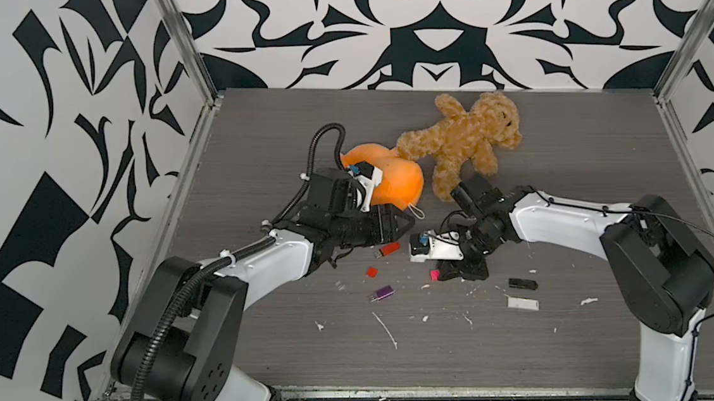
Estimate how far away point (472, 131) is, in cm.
105.9
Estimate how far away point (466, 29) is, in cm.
112.8
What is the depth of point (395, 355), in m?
0.837
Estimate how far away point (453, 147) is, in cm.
104.5
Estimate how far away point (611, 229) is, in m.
0.550
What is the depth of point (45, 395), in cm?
72.7
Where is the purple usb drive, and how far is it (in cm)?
(383, 294), 89.8 cm
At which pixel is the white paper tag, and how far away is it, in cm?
(524, 304), 88.4 cm
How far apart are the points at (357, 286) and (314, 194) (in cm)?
26.6
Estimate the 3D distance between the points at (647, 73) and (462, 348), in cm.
84.6
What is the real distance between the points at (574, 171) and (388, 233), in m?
0.499
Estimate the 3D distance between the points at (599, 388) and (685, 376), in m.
0.234
